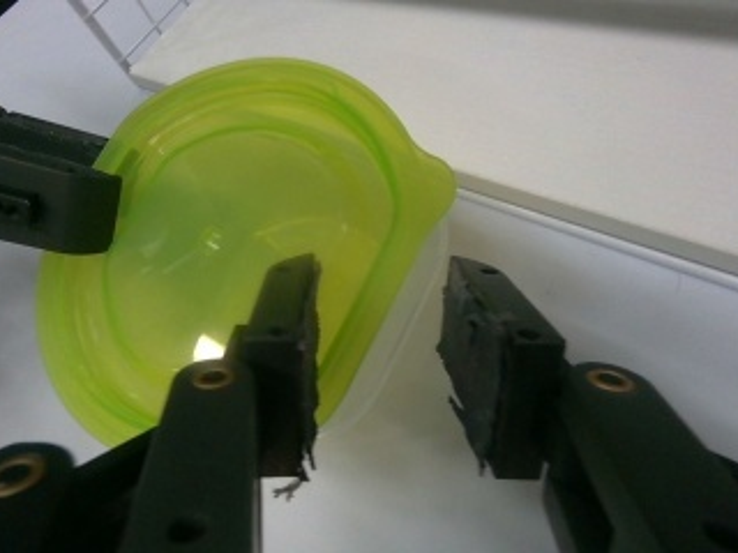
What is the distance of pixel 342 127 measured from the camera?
12.1 cm

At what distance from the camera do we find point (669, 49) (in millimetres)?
180

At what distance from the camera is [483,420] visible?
8.3cm

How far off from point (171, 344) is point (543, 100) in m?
0.149

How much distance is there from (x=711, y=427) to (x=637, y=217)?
0.060 meters

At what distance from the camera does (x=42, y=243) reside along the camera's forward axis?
10.4 centimetres

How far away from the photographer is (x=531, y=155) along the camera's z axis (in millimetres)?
172

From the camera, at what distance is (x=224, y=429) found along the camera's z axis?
0.060 metres

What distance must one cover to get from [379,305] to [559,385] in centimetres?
3.7

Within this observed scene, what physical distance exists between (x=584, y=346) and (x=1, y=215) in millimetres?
157

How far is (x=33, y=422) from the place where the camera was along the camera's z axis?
0.597 ft

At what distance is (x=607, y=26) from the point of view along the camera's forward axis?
0.192 m

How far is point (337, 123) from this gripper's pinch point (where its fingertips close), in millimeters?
45

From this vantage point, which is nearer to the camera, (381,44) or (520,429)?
(520,429)

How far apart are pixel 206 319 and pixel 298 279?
44mm

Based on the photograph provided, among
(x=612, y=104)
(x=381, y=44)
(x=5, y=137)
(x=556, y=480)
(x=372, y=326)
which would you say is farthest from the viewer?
(x=381, y=44)

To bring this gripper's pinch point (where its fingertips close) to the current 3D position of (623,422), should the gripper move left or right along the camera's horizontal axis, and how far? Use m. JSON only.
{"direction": "right", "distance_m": 0.031}

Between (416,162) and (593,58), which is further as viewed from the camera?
(593,58)

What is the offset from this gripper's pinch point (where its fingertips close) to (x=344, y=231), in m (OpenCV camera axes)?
(-0.006, -0.017, 0.005)

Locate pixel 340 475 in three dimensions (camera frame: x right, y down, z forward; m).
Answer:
(-0.009, 0.059, 0.149)

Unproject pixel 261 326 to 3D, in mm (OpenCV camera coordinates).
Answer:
(-17, 8, 77)

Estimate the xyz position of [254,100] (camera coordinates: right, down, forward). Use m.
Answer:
(-0.029, -0.045, 0.126)

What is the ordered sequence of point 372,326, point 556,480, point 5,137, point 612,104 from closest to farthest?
1. point 556,480
2. point 372,326
3. point 5,137
4. point 612,104

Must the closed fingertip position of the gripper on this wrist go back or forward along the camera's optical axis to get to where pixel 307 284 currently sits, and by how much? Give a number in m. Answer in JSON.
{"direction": "back", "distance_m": 0.021}

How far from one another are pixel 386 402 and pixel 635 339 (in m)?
0.074

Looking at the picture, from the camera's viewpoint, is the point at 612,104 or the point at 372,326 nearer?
the point at 372,326

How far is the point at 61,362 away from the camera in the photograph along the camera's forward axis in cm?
12.3
